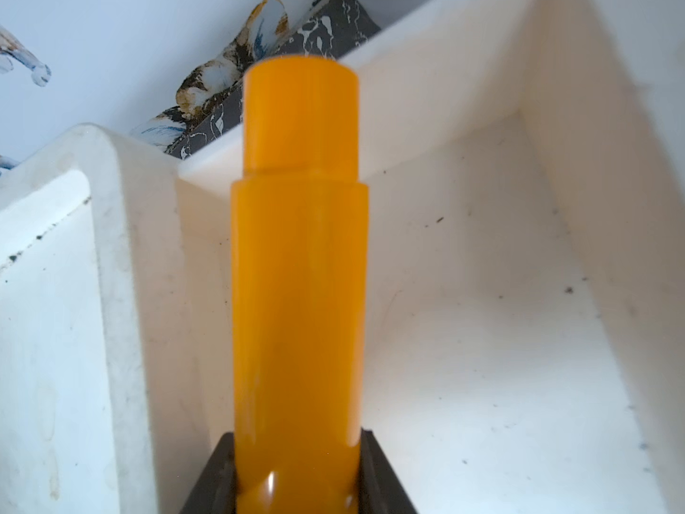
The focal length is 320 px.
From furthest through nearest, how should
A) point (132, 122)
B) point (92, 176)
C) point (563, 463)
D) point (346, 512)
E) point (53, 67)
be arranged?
point (132, 122), point (53, 67), point (563, 463), point (92, 176), point (346, 512)

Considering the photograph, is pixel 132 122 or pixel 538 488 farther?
pixel 132 122

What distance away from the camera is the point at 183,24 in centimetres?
34.7

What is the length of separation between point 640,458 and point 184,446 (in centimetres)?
13.9

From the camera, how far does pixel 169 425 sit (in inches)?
3.12

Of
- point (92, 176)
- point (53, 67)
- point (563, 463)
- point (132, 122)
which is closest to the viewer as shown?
point (92, 176)

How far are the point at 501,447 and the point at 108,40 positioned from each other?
0.475 metres

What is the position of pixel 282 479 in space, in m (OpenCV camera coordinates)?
(-0.012, 0.042, 0.062)

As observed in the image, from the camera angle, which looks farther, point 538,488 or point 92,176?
point 538,488

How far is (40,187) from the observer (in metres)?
0.101

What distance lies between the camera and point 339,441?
0.066 metres

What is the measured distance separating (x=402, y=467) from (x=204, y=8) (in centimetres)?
43.6

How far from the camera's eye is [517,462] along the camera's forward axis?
0.410 ft

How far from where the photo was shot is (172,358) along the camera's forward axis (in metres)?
0.085

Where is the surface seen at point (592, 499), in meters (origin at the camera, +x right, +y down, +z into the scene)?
(0.082, 0.075, 0.116)

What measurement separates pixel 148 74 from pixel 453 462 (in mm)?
481

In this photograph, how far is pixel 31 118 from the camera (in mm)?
364

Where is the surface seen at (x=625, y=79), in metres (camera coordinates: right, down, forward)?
(0.055, -0.032, 0.072)

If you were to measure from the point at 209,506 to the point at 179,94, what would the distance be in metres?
0.488

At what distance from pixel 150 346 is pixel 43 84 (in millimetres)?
449

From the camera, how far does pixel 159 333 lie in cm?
8.3

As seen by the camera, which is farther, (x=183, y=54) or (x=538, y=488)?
(x=183, y=54)

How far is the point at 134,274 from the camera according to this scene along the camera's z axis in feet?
0.268
